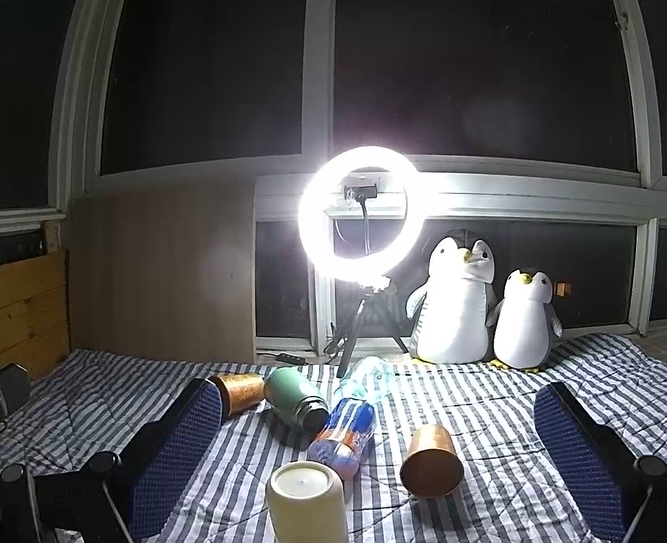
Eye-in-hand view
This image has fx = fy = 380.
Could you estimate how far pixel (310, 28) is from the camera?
The distance from the camera to pixel (310, 28) is 30.7 inches.

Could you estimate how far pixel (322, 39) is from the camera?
The distance from the camera to pixel (322, 39) is 30.9 inches.

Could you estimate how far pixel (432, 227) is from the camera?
The distance from the camera to pixel (432, 227) is 33.9 inches.

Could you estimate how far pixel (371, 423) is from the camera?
The distance from the camera to pixel (371, 423) is 19.7 inches.

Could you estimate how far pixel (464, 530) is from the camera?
The distance from the camera to pixel (464, 530) is 12.6 inches.

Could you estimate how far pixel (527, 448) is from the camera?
The distance from the camera to pixel (527, 448) is 17.5 inches.

